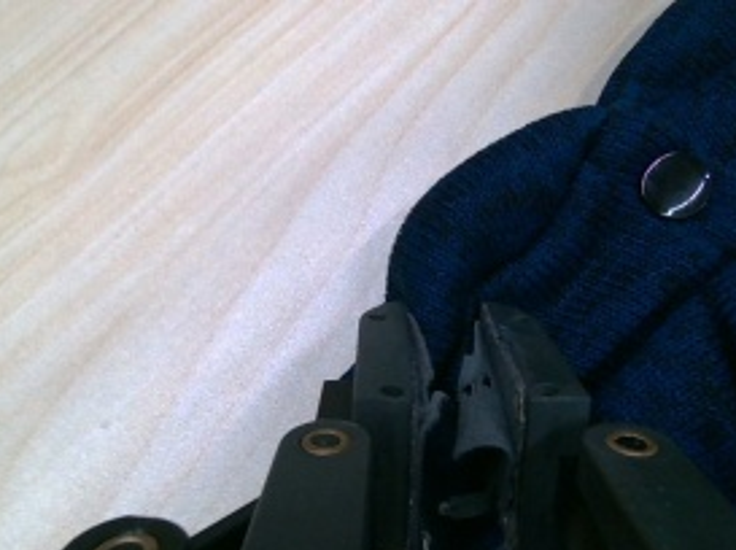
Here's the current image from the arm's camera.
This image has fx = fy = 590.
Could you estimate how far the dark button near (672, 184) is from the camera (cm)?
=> 9.1
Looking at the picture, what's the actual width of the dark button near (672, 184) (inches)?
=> 0.4
